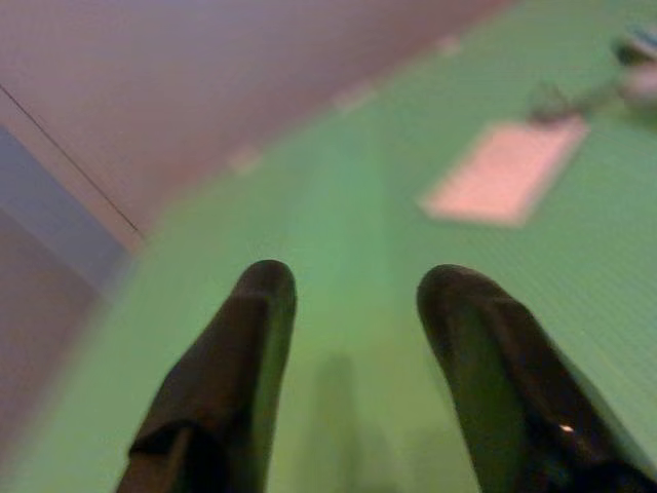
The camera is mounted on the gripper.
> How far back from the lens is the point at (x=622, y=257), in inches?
The camera is 5.4 inches from the point at (x=622, y=257).
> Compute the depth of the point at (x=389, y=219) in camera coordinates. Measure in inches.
Approximately 8.7 inches.
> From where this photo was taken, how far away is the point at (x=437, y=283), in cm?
Maybe 9.3 centimeters.
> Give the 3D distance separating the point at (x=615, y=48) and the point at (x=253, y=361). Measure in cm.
I'd say 27.3 centimeters.
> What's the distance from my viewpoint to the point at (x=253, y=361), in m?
Around 0.064 meters.
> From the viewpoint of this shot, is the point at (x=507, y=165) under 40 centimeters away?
Yes
